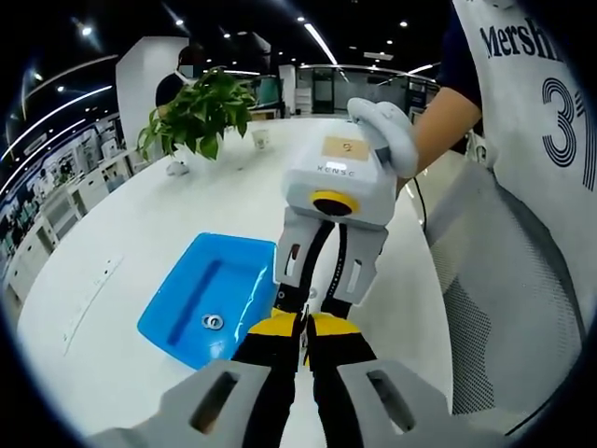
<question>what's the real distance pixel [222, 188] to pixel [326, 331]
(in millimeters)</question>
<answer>482</answer>
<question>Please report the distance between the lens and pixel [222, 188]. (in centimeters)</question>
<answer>48.7</answer>
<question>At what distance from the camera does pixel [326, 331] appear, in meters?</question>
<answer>0.087</answer>
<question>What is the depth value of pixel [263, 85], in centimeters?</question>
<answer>136.1</answer>
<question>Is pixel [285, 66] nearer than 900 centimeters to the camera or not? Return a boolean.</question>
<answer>True</answer>
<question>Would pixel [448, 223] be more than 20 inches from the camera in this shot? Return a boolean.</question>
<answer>False</answer>
